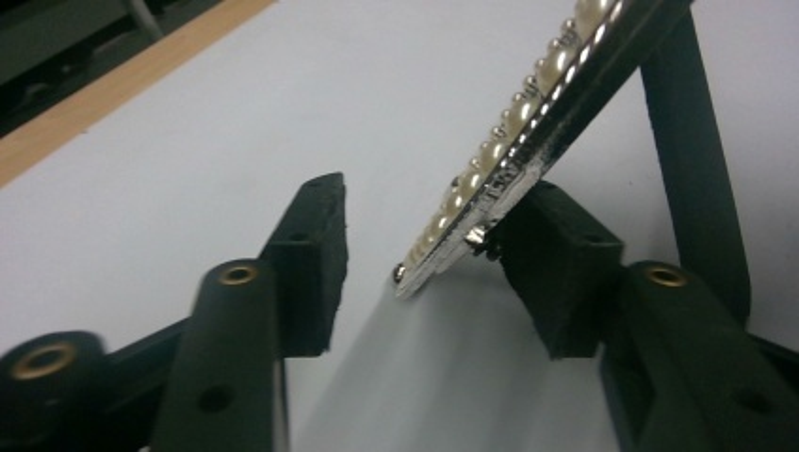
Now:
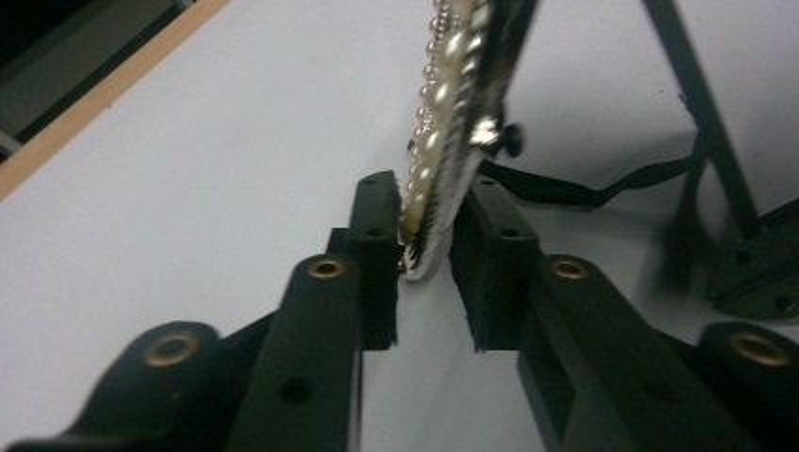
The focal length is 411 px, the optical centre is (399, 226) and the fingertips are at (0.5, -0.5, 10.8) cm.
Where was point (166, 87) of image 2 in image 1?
[154, 118]
